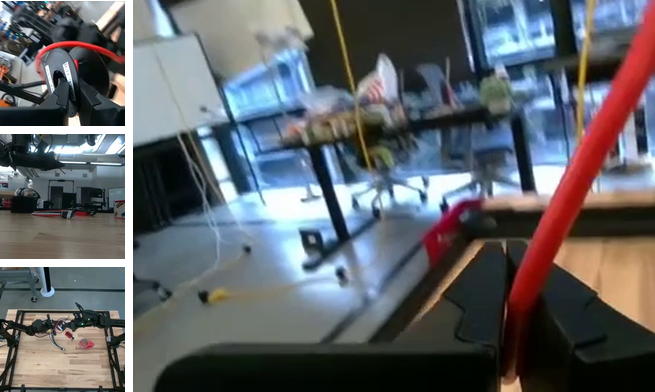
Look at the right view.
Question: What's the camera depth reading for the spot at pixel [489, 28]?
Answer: ~3.21 m

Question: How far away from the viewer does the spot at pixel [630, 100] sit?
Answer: ~0.06 m

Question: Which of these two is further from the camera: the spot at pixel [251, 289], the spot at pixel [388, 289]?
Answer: the spot at pixel [251, 289]

